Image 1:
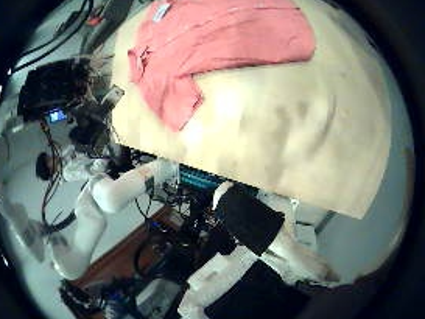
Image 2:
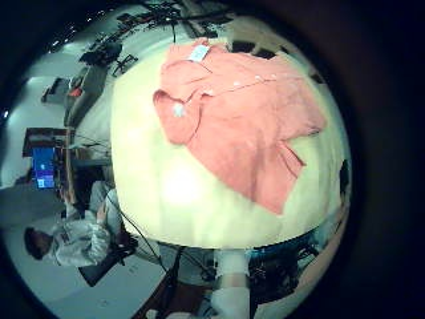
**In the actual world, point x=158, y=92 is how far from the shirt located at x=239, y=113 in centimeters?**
Approx. 22.0cm.

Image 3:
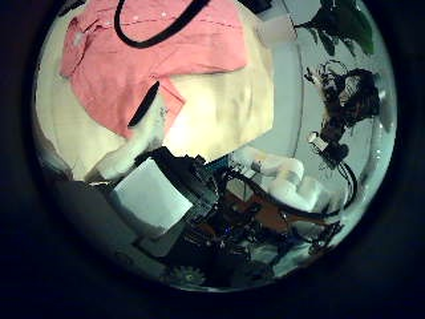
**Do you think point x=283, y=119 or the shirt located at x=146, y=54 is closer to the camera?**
The shirt located at x=146, y=54.

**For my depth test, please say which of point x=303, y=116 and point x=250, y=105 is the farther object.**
Point x=303, y=116.

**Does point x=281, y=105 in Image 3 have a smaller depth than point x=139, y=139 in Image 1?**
No.

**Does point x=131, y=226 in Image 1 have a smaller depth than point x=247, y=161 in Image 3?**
No.

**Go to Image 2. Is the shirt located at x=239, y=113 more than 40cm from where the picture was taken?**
No.

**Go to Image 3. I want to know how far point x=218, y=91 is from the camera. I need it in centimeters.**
Approx. 33.1cm.

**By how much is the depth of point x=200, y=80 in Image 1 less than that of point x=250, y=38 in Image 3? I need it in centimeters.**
13.6cm.

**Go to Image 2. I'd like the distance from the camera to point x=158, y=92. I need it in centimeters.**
Approx. 22.5cm.

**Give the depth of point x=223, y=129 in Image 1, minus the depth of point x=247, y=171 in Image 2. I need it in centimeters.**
12.1cm.

